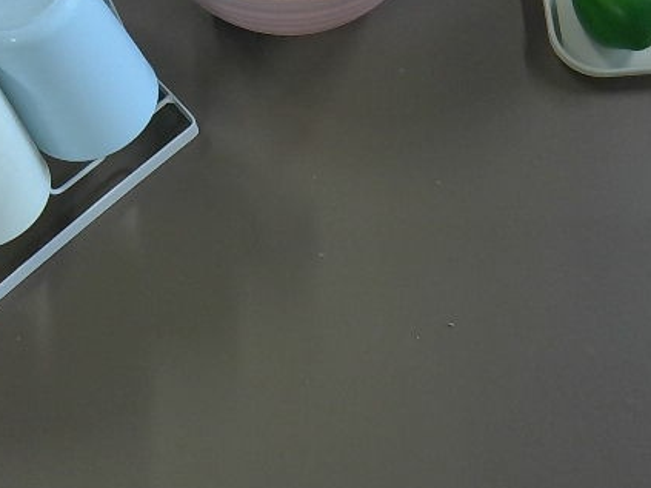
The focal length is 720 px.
Q1. I want to know how far the spot at pixel x=188, y=421 is from the camera.
A1. 41.9 centimetres or so.

Q2. What distance separates the spot at pixel x=553, y=382 from the camera?
A2. It's about 42.7 centimetres away.

Q3. Looking at this photo, what's the depth of the spot at pixel x=66, y=464?
A3. I'd estimate 41.2 centimetres.

Q4. Camera-to-spot at pixel x=571, y=459 range?
A4. That's 41.5 centimetres.

Q5. Is the spot at pixel x=148, y=290 at less than 94 centimetres from the camera?
A5. yes

Q6. From the camera, how far is the spot at pixel x=151, y=290?
A6. 44.2 centimetres or so.

